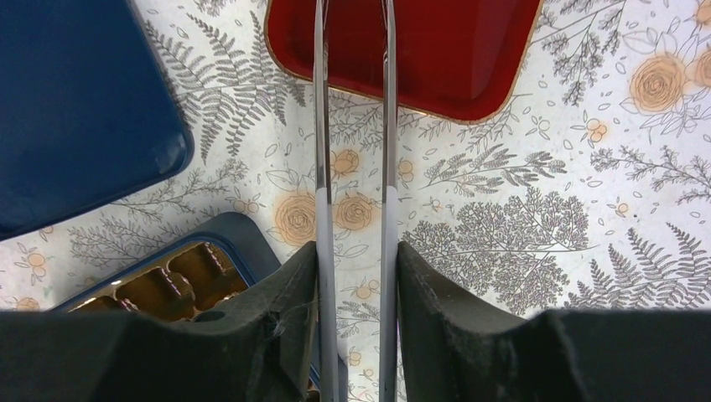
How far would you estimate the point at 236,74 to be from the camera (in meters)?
0.254

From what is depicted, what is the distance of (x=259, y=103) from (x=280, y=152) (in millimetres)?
37

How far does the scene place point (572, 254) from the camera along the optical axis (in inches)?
11.41

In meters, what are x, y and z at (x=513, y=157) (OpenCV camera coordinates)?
(0.116, -0.036, 0.271)

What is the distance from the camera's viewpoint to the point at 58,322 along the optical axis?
0.110ft

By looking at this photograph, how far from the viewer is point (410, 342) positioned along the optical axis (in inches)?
3.98

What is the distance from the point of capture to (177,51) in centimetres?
25.0

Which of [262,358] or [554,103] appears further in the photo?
[554,103]

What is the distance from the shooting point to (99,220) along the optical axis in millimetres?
277

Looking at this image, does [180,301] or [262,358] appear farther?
[180,301]

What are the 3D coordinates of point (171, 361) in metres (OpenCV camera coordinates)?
(-0.021, 0.017, 0.040)

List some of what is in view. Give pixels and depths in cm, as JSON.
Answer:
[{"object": "table", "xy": [520, 218], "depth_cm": 28.2}, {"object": "red tray", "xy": [435, 59], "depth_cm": 25.2}]

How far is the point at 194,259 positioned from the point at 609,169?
316 mm

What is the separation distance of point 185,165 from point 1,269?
0.177m

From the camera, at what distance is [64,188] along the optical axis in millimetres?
270

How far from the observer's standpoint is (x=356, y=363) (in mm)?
310

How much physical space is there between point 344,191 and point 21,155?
0.784 feet

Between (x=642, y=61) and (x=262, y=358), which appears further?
(x=642, y=61)
